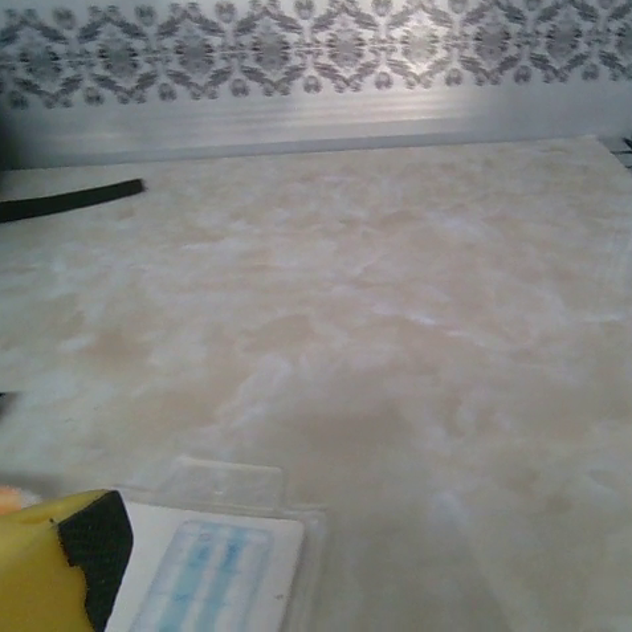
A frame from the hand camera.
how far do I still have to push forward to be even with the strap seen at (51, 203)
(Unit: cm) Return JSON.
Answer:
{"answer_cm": 29.9}
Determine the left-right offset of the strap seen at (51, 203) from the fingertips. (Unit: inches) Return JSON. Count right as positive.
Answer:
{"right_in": -9.2}
